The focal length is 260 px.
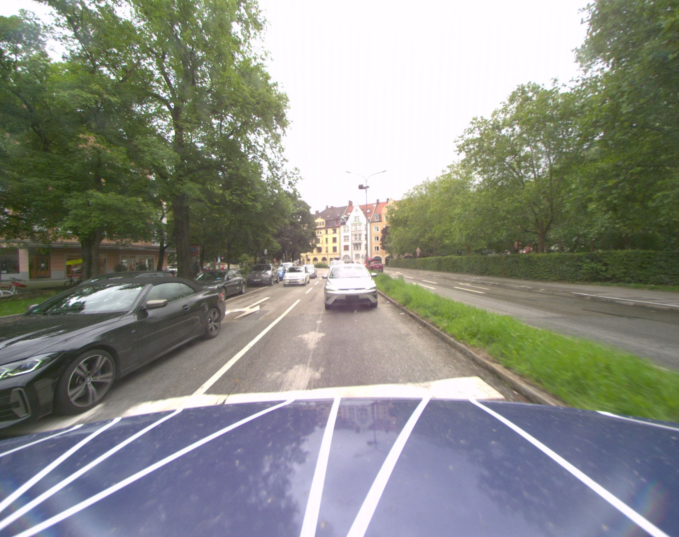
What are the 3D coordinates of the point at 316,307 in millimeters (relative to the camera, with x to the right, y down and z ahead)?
(-878, 1500, 10119)

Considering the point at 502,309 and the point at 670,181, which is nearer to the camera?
the point at 502,309

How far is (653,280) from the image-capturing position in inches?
483

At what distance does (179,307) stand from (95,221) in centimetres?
1066

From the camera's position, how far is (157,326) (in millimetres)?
4021

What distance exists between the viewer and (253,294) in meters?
15.4

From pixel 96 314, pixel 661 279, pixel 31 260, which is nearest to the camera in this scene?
pixel 96 314

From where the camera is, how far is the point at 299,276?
61.5 feet

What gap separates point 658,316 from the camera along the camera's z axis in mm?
8192

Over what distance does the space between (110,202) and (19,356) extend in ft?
37.3

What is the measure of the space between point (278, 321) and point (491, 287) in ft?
49.3

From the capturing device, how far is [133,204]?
12.2 meters

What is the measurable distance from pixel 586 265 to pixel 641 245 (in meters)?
37.8

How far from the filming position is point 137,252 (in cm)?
3519

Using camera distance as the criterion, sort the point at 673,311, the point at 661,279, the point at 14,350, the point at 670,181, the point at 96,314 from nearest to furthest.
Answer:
the point at 14,350 → the point at 96,314 → the point at 673,311 → the point at 670,181 → the point at 661,279

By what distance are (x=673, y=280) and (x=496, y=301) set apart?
807 centimetres

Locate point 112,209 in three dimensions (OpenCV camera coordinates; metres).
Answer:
(-10.49, -2.72, 12.08)

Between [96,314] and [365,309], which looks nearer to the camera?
[96,314]

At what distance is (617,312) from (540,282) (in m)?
9.93

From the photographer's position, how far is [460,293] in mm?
14210

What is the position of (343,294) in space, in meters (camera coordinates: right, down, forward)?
(0.11, 0.78, 8.03)

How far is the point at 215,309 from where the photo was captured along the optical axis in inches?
231

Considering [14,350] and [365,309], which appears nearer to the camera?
[14,350]
